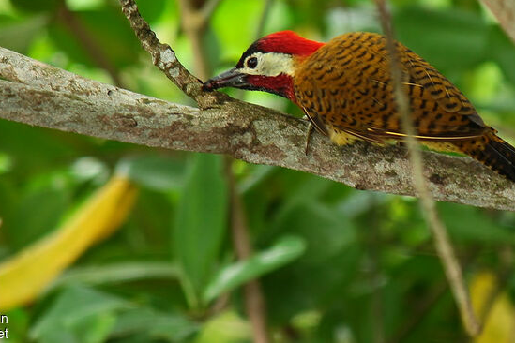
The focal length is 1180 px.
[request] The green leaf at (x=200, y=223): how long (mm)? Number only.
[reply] 91
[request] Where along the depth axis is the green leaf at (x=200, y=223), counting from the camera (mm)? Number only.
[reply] 707
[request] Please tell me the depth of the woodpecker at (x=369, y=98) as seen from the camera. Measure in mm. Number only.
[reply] 661
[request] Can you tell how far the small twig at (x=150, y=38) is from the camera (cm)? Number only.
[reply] 56.9
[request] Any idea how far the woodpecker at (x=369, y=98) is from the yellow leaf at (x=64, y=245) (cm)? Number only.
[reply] 25.7
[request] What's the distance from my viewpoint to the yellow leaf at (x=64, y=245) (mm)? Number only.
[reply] 796
